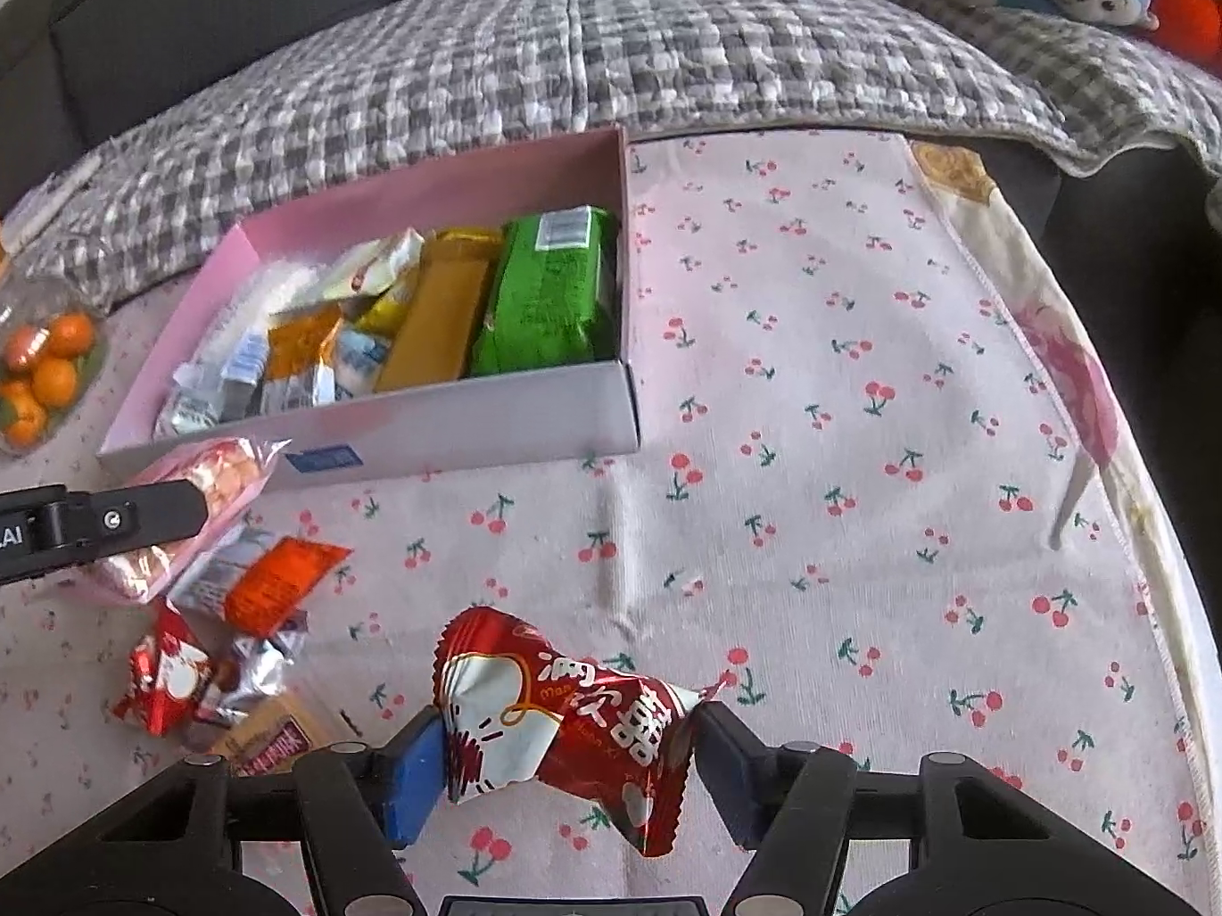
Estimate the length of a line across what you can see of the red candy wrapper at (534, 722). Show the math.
True size ≈ 5.2 cm
Endpoints: (433, 693), (689, 768)
Size in the image = √((689 − 433)² + (768 − 693)²) = 267 px
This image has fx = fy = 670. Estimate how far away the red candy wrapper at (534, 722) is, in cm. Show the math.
Depth = focal length × true size / size in the image = 670 × 5.2 / 267 = 13.0 cm
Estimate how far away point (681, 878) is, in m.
0.166
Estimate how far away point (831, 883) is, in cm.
6.1
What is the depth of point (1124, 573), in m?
0.174
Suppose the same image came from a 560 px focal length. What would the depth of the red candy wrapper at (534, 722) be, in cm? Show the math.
Depth = focal length × true size / size in the image = 560 × 5.2 / 267 = 10.9 cm
